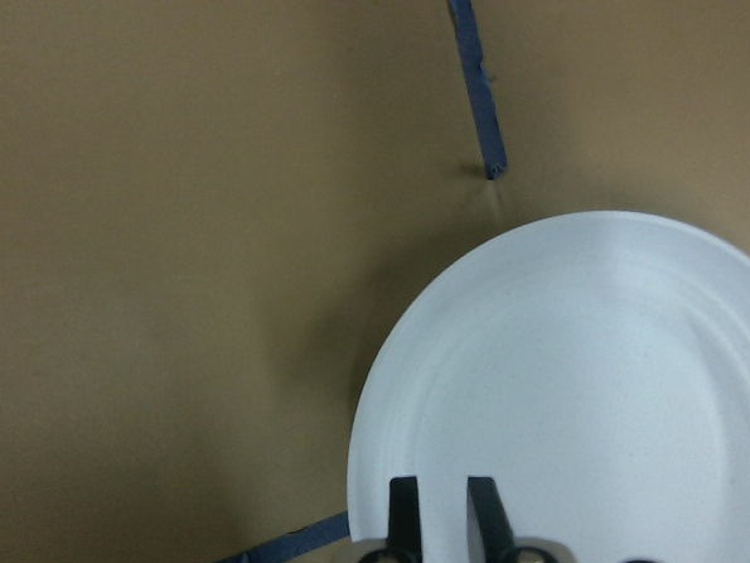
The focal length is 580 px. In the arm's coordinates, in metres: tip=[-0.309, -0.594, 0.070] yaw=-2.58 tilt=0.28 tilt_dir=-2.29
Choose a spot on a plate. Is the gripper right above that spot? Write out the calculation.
Plate: pixel (599, 362)
Where the gripper would land: (389, 454)
Gap right in the image ≈ 0.091 m
Gap up in the image ≈ 0.029 m
Image right, in the arm's axes = (cos(yaw), sin(yaw)) = (cos(-2.58), sin(-2.58)) = (-0.846, -0.533)
Image up, in the arm's axes = (-sin(yaw), cos(yaw)) = (0.533, -0.846)
Move = gap right · image right + gap up · image up = 0.091 · (-0.846, -0.533) + 0.029 · (0.533, -0.846) = (-0.062, -0.073) m
Goal = tip + move = (-0.309, -0.594) + (-0.062, -0.073) = (-0.371, -0.667) m
Distance to move = √((-0.062)² + (-0.073)²) = 0.096 m
Lined up (within 0.02 m)? 0.096 ≥ 0.02, so no
